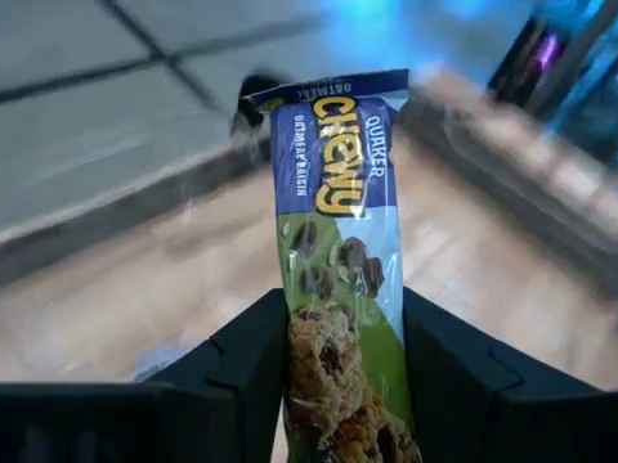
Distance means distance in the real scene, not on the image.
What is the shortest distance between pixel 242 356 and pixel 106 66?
2082mm

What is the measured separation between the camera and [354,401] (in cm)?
8.5

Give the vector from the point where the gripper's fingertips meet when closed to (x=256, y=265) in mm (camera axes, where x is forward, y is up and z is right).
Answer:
(222, -7, -50)

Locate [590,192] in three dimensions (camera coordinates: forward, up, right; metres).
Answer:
(0.508, 0.048, 0.342)

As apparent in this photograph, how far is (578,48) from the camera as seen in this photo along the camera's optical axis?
199.4 cm

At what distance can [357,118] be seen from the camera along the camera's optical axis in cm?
10.1

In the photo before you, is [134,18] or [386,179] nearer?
[386,179]

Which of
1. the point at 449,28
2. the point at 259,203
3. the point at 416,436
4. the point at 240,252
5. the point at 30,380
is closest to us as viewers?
the point at 416,436

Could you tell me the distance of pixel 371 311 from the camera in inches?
3.48

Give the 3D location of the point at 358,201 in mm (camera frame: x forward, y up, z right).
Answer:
(95, 7, 11)

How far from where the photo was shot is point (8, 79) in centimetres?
160.7

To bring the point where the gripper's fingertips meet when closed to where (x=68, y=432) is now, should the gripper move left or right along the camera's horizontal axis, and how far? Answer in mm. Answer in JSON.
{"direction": "left", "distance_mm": 29}

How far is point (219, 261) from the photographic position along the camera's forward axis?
325 mm

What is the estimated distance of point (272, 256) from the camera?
340 mm

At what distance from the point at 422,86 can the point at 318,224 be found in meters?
0.55

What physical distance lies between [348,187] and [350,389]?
0.144 ft

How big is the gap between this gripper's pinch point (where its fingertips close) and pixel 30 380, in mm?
229

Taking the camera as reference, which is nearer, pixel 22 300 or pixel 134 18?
pixel 22 300

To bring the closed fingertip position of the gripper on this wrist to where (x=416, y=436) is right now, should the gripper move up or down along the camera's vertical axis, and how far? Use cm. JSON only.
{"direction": "down", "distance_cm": 2.3}

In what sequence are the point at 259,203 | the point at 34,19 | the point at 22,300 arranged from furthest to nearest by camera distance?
1. the point at 34,19
2. the point at 259,203
3. the point at 22,300

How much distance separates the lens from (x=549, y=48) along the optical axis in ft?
6.90

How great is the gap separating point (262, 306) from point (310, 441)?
2.9 cm

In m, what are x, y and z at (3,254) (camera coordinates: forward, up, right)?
(0.273, -0.015, -0.204)

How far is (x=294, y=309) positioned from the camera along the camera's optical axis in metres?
0.09

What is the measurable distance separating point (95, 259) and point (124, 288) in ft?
0.11

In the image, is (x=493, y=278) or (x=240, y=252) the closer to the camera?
(x=240, y=252)
